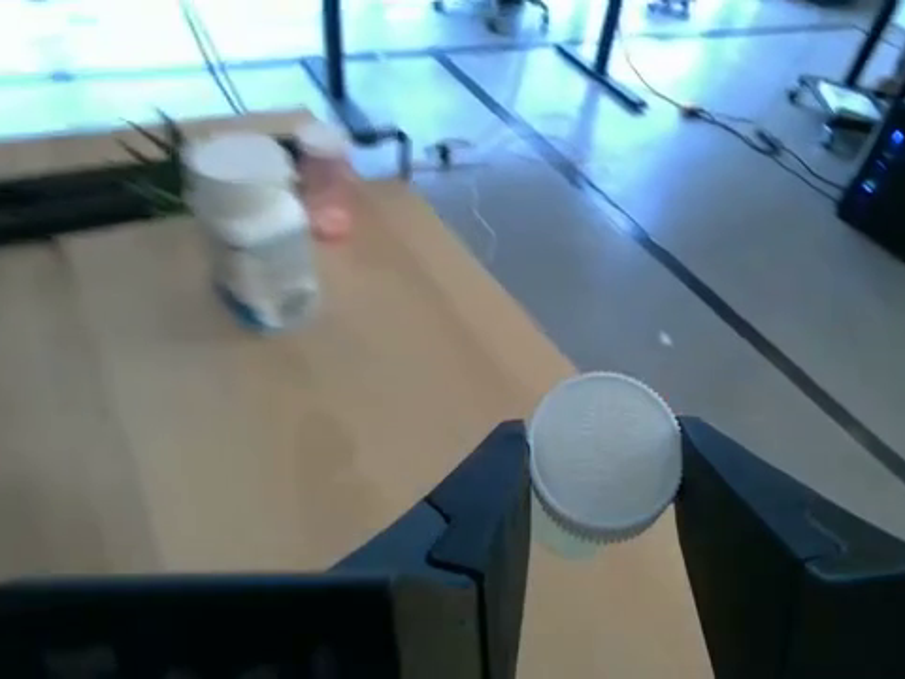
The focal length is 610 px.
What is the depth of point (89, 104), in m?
2.16
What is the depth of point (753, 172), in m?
2.83
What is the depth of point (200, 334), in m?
0.29
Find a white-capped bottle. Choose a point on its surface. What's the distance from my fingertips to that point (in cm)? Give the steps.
Where the fingertips would meet: at (604, 444), depth ≈ 10.9 cm
White-capped bottle: at (600, 453), depth ≈ 10.1 cm
Forward = object depth - fingertip depth = 10.1 - 10.9 = -0.8 cm
Right of the fingertips ≈ -0.2 cm
Down from the fingertips ≈ 0.0 cm
Total distance = √(forward² + right² + down²) = √((-0.8)² + (-0.2)² + 0.0²) = 0.8 cm
